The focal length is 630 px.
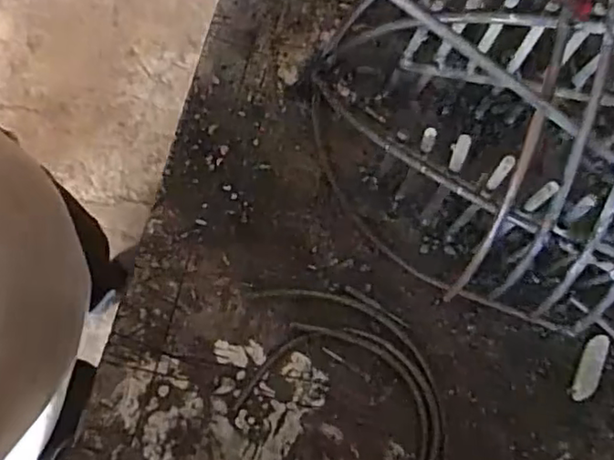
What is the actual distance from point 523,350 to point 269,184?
0.178m

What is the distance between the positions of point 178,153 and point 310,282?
0.371ft

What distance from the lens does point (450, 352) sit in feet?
1.207

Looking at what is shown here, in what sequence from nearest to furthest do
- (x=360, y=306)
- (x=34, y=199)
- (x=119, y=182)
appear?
(x=34, y=199) < (x=360, y=306) < (x=119, y=182)

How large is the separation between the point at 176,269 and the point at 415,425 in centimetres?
16.5

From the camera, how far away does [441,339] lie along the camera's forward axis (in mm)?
370

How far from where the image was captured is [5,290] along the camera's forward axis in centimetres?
28.8

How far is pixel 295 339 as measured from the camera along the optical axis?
0.365 meters

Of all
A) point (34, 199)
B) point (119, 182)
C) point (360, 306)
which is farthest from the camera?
point (119, 182)

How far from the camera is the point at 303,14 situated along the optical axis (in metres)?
0.412

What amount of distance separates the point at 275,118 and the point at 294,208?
0.058 metres

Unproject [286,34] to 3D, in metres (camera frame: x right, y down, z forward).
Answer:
(-0.014, -0.126, 0.408)

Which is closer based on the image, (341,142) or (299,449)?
(299,449)

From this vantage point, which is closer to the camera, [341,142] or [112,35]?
[341,142]

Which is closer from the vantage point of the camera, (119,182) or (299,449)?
(299,449)

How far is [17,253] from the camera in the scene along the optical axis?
0.983 ft

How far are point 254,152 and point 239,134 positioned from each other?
0.58 inches

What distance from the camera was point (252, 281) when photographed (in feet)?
1.225

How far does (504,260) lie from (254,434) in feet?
0.577

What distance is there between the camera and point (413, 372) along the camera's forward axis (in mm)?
360

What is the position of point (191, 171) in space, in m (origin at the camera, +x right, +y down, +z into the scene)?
(-0.071, -0.035, 0.381)

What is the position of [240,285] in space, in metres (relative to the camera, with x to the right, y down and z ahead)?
(-0.040, 0.033, 0.372)

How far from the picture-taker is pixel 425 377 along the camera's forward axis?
36.1cm
